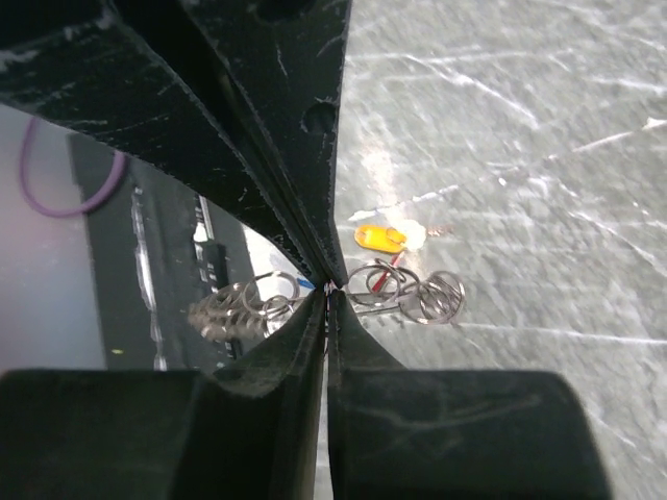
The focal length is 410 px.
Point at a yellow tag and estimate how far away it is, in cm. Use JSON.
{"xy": [378, 239], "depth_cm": 38.6}
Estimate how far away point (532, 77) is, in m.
0.423
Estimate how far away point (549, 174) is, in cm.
39.2
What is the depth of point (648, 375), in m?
0.337
